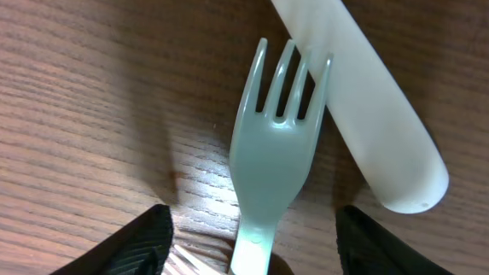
**If you guide a person facing the camera toward the white handle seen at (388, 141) by clock directions, with 12 straight ahead, is it closer to 9 o'clock or 3 o'clock?**
9 o'clock

**Would you agree or disagree with calling it a mistake to say the white handle is left of the gripper from the camera's view?**
Agree

